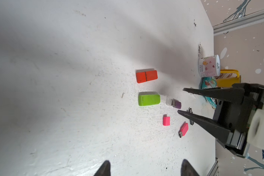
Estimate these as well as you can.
<question>Looking down the gripper's axis, how far ahead of the tips is the purple USB drive near (178, 105) (metres)? Format: JSON</question>
<answer>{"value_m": 0.213}</answer>
<question>Is the small pink plastic cap near (166, 121) on the gripper's line, within 0.04 m? Format: JSON</question>
<answer>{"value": false}</answer>
<question>How far forward until the jaws are level with the small pink plastic cap near (166, 121) (metres)? Format: JSON</question>
<answer>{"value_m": 0.156}</answer>
